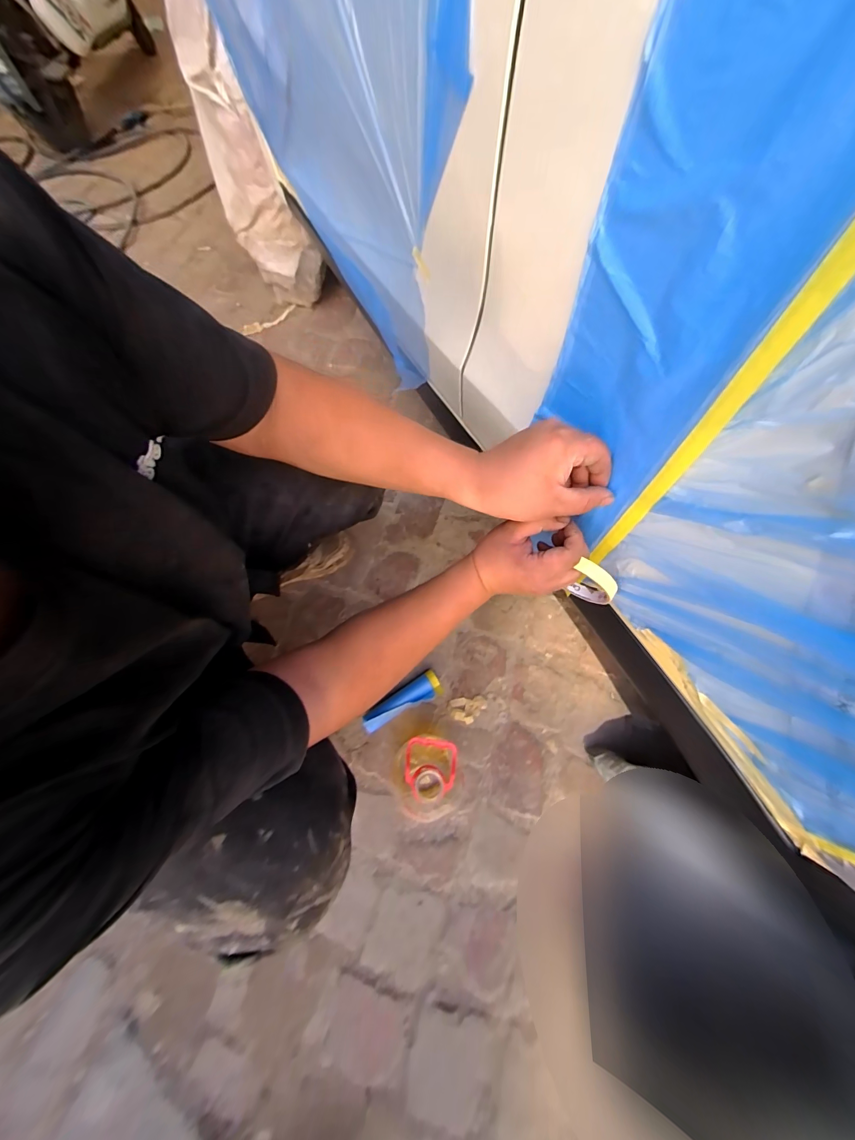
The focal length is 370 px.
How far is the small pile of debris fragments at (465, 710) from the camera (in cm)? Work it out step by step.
Opposite edges: (448, 706), (486, 706)
Real size ≈ 7.4 cm
Size in pixels = 486 - 448 = 38 px
Depth = focal length * real size / size in pixels = 370 * 7.4 / 38 = 72.1 cm
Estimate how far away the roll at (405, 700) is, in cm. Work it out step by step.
Opposite edges: (364, 728), (438, 679)
Real size ≈ 17.3 cm
Size in pixels = sqrt((438 - 364)^2 + (728 - 679)^2) = 89 px
Depth = focal length * real size / size in pixels = 370 * 17.3 / 89 = 71.9 cm
